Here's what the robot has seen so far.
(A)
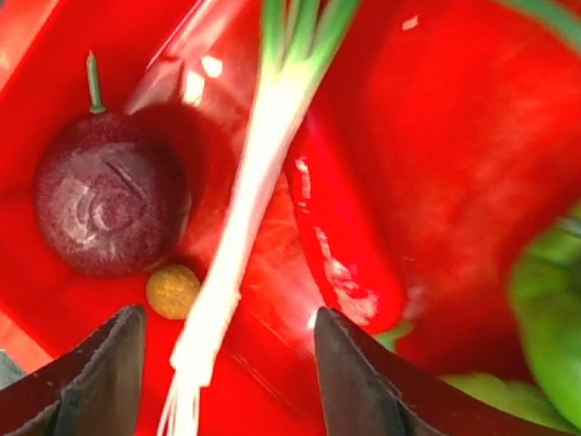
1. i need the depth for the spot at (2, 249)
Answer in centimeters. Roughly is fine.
About 19 centimeters.
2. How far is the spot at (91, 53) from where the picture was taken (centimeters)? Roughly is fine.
About 18 centimeters.
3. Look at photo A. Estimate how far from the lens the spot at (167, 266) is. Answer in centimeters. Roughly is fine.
About 23 centimeters.
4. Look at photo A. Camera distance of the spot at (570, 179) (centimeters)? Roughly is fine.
About 21 centimeters.
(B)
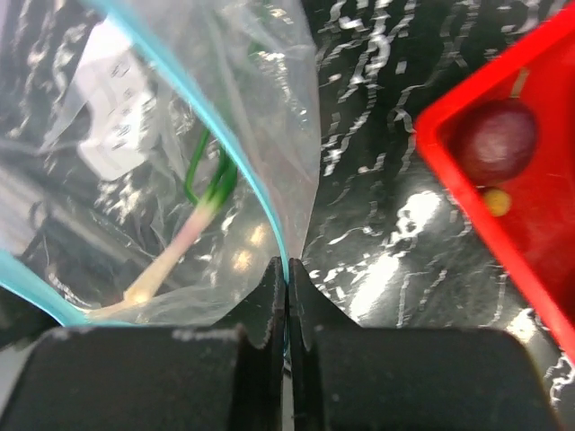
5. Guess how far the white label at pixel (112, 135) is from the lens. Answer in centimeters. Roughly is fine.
About 41 centimeters.
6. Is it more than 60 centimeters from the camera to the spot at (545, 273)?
No.
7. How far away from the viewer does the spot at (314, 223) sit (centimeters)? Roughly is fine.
About 35 centimeters.
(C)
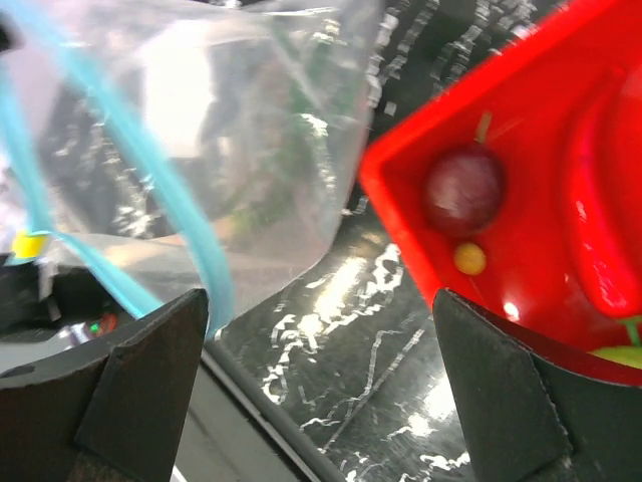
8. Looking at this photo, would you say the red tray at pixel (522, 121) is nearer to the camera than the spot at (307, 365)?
Yes.
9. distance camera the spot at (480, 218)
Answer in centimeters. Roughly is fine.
About 26 centimeters.
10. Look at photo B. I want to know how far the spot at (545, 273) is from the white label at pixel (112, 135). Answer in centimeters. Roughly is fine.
About 46 centimeters.
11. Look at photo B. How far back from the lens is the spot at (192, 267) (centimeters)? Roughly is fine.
About 40 centimeters.
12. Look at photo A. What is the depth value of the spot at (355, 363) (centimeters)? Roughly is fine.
About 10 centimeters.
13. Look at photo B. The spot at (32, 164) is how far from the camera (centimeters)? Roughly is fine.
About 45 centimeters.
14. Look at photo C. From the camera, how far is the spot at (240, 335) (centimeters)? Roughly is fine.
About 41 centimeters.
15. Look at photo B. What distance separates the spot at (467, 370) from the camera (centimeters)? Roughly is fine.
About 3 centimeters.
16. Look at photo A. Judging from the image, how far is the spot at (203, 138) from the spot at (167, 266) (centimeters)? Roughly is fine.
About 6 centimeters.
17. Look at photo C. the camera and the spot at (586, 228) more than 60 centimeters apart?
No.
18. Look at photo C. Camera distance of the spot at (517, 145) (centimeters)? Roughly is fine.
About 28 centimeters.
